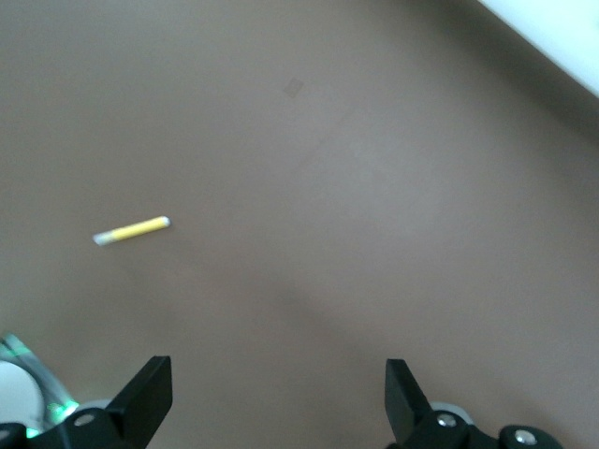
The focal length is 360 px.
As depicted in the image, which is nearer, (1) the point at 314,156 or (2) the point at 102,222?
(1) the point at 314,156

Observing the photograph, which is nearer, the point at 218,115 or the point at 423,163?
the point at 423,163

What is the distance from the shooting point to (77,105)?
61.8cm

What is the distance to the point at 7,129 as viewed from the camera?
63.6cm

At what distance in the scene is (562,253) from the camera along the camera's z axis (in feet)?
1.710

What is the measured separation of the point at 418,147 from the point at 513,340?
31.9 cm

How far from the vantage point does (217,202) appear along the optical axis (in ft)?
1.930

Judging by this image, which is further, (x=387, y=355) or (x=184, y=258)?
(x=184, y=258)

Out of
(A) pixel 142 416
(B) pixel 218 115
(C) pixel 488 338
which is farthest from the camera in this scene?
(B) pixel 218 115

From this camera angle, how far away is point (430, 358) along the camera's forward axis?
0.549 meters

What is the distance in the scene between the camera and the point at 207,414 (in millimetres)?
597

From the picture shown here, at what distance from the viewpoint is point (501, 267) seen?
0.533m

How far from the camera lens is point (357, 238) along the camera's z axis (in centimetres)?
56.0

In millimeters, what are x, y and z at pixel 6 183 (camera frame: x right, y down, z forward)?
(-526, -80, 638)

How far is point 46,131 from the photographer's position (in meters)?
0.627

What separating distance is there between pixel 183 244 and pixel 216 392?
24.9 cm

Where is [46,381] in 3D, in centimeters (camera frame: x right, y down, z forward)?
(-45.2, 26.9, 63.4)

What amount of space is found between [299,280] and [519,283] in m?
0.328

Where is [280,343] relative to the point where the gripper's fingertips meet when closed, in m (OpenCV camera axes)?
(-0.025, 0.122, 0.414)

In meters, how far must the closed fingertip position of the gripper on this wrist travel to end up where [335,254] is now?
0.406

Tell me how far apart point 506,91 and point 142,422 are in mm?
600

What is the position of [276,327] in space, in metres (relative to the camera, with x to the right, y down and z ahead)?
(-0.041, 0.159, 0.579)

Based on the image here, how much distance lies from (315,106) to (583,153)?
1.293ft

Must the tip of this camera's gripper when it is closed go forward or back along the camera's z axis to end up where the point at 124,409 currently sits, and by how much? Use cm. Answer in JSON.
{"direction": "back", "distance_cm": 5.1}

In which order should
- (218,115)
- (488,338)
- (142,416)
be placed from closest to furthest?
(142,416) → (488,338) → (218,115)

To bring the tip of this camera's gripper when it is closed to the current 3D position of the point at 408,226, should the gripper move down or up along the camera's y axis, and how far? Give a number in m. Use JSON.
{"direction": "up", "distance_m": 0.065}

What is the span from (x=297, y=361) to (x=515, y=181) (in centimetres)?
42.9
